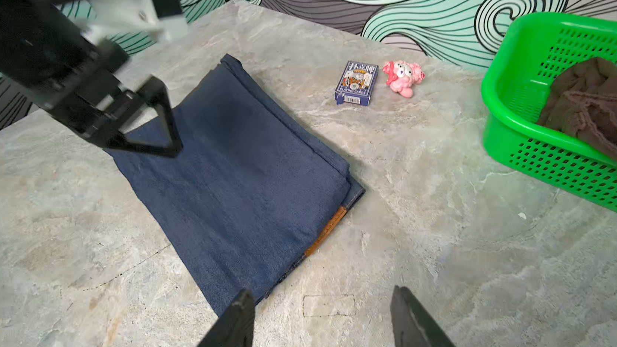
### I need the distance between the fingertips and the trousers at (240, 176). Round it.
29cm

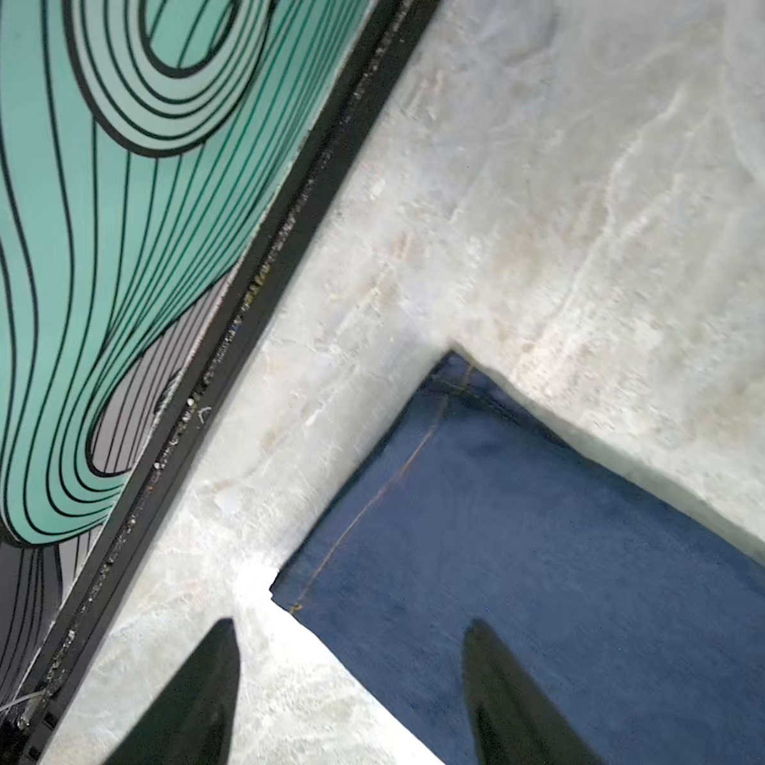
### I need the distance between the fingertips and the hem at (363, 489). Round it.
14cm

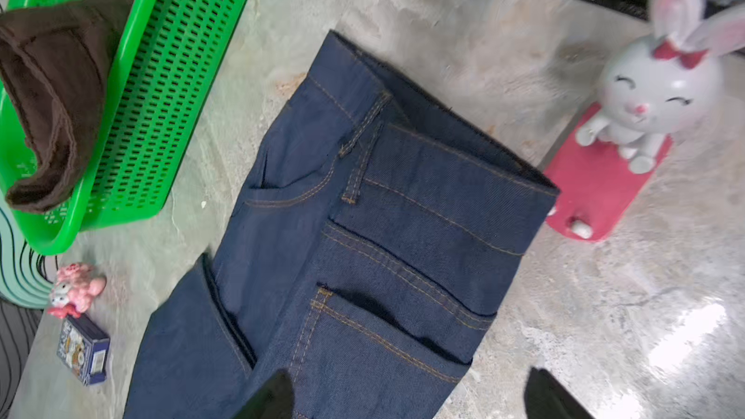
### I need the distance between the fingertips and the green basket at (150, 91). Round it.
35cm

